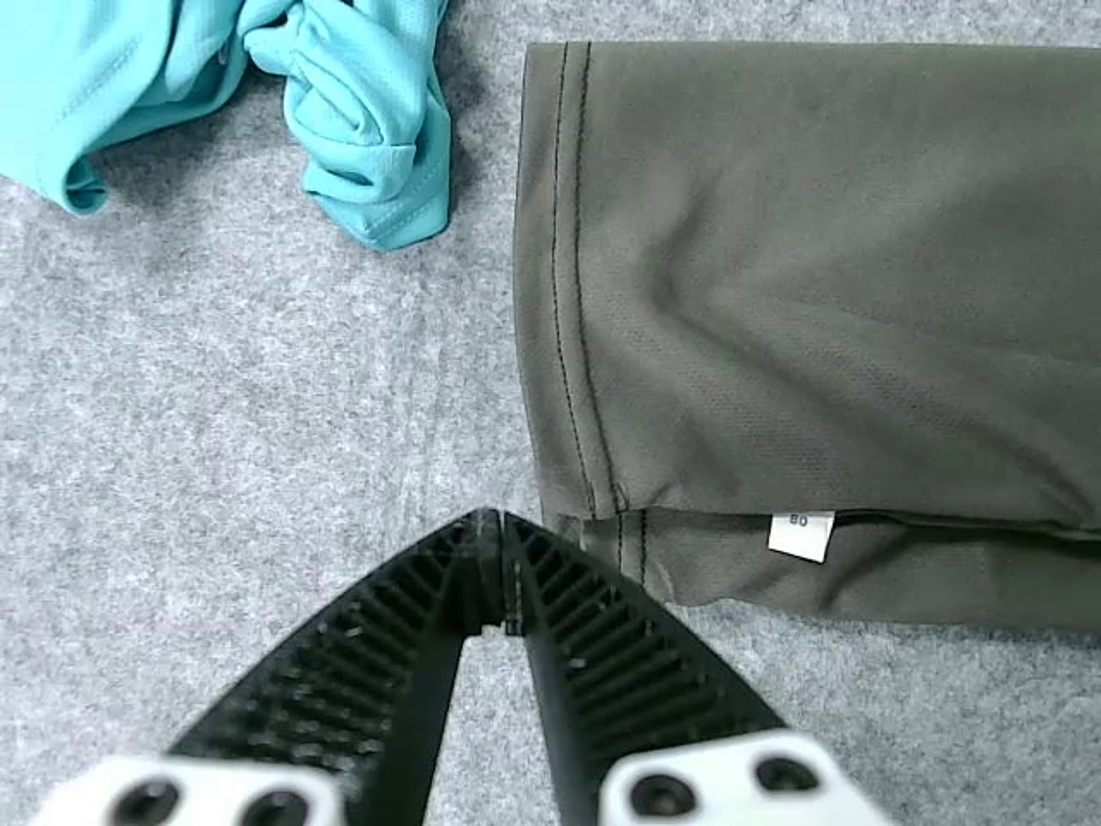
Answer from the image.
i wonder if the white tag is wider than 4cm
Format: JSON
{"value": false}

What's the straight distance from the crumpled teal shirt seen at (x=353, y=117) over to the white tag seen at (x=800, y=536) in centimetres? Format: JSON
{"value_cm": 16.0}

